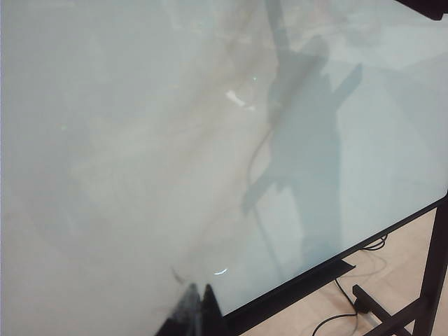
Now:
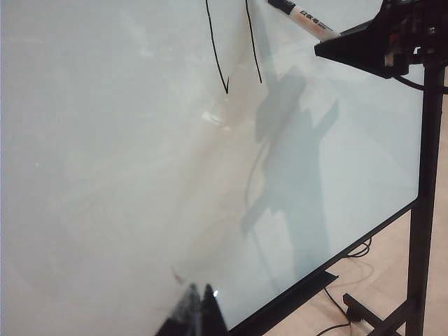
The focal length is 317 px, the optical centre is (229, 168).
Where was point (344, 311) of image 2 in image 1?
[352, 301]
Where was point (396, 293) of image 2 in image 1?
[407, 290]
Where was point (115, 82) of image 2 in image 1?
[141, 53]
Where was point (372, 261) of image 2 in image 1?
[385, 256]
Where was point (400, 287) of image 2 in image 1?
[412, 284]
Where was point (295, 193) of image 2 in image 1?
[314, 181]
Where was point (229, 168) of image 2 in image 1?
[249, 150]
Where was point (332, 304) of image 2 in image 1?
[341, 294]
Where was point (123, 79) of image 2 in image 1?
[149, 51]
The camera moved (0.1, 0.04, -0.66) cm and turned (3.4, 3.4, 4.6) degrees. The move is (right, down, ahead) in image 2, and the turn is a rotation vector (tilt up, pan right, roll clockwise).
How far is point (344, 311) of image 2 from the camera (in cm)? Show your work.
Same point in image 1: (352, 301)
Lens distortion: small
Corrected for the turn = (352, 301) rotated by (-3.4, -3.4, -4.6) degrees = (345, 311)
Parallax in x = 345 - 344 = 1 px, too small to triangulate
Depth by eye: about 122.5 cm
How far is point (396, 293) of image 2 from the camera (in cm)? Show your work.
Same point in image 1: (407, 290)
Lens distortion: small
Corrected for the turn = (407, 290) rotated by (-3.4, -3.4, -4.6) degrees = (397, 294)
Parallax in x = 397 - 396 = 1 px, too small to triangulate
Depth by eye: about 123.3 cm
